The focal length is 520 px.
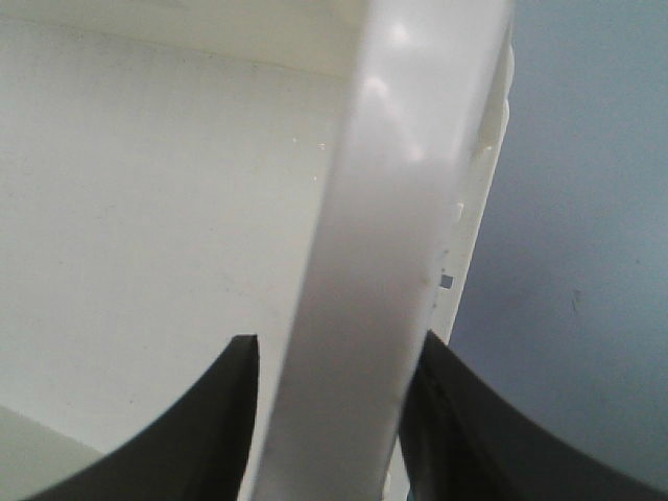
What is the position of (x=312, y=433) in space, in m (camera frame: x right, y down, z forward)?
(-0.004, 0.035, 0.090)

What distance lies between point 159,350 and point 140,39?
0.616 ft

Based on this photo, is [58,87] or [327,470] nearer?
[327,470]

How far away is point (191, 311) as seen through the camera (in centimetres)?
30.8

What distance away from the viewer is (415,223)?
3.33 inches

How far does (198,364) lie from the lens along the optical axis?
0.30 metres

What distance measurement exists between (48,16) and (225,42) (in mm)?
156

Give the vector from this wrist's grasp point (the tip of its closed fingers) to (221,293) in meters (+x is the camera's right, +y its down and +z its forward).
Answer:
(-0.065, 0.005, 0.181)

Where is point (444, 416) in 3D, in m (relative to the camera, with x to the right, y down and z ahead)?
(0.019, 0.033, 0.092)

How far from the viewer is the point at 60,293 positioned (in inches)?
13.19

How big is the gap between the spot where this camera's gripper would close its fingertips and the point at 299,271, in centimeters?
20.6

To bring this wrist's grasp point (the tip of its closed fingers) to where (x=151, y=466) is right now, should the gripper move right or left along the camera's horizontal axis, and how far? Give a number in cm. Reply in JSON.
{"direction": "left", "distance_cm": 2.4}

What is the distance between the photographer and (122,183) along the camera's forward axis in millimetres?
326

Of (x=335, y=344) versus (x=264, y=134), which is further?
(x=264, y=134)

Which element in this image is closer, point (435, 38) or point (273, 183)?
point (435, 38)

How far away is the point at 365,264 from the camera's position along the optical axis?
0.282 ft

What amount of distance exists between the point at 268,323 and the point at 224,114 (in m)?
0.12

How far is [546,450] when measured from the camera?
0.244ft

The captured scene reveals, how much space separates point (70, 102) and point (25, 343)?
159mm

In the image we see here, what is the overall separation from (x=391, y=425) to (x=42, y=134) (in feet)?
1.10

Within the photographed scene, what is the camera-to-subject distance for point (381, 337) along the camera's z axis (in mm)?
89

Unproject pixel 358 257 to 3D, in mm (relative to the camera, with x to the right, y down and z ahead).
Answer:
(4, 4, 86)

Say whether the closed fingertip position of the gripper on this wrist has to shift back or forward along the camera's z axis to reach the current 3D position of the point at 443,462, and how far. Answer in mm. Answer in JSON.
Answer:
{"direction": "back", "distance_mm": 27}

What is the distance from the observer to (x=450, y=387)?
93 mm

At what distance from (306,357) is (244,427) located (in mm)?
24

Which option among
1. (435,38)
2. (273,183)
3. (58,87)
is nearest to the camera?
(435,38)

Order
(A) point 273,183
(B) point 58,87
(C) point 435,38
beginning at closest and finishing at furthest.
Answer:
1. (C) point 435,38
2. (A) point 273,183
3. (B) point 58,87
